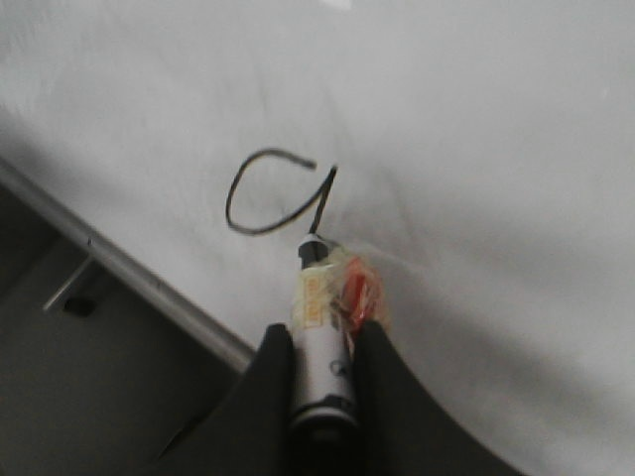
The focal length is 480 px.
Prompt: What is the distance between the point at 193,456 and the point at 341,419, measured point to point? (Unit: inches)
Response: About 1.2 inches, straight-line.

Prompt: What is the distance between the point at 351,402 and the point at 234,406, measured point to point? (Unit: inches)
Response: About 0.9 inches, straight-line.

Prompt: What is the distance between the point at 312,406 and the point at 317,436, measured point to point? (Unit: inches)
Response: About 0.2 inches, straight-line.

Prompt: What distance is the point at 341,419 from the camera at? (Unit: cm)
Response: The depth is 8.7 centimetres.

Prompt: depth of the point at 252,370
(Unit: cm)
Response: 9.0 centimetres.

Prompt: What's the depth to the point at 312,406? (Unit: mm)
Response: Close to 88 millimetres.

